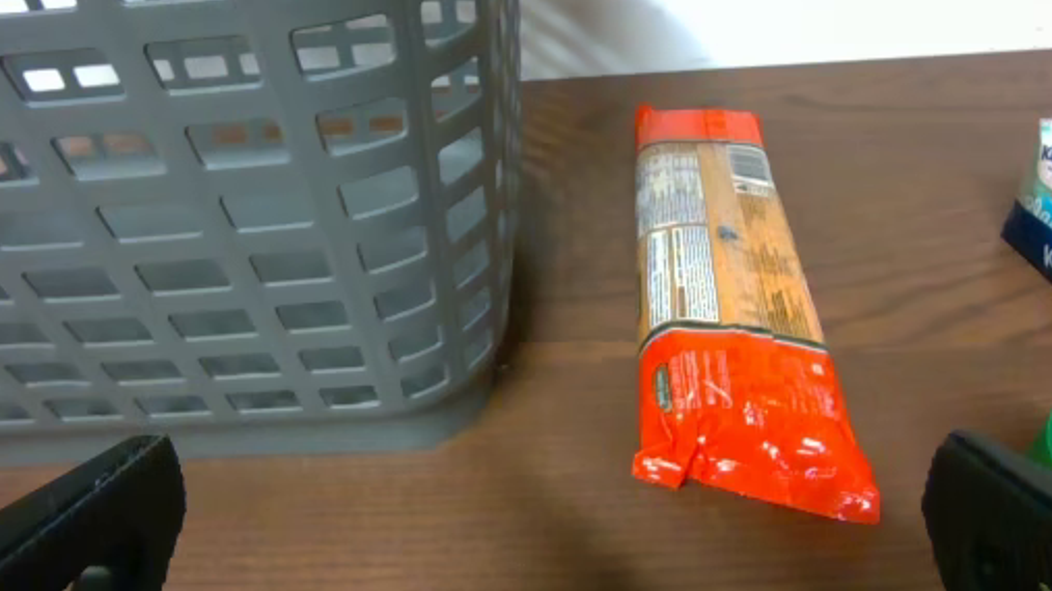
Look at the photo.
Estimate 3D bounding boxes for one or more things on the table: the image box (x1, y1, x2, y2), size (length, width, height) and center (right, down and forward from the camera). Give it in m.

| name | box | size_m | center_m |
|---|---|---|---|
| orange snack package | [633, 106, 880, 523] | [0.291, 0.085, 0.038] | [0.102, -0.020, 0.355] |

